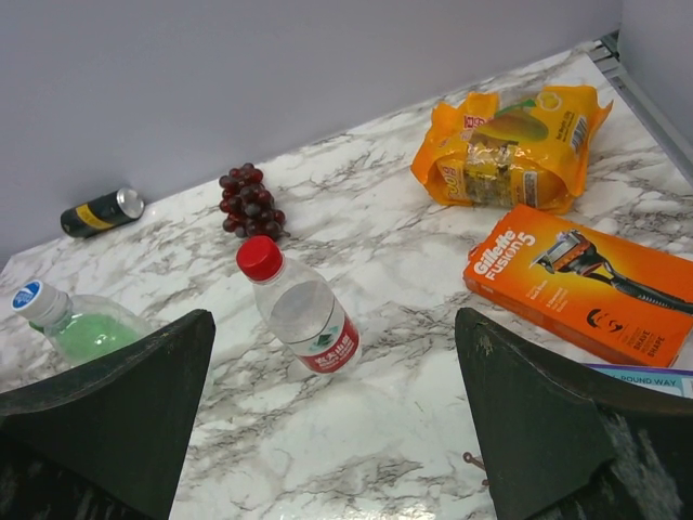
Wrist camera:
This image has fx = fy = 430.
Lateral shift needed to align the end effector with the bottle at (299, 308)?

Left: 3.3 cm

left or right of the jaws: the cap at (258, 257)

Left

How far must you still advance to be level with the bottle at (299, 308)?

11.2 cm

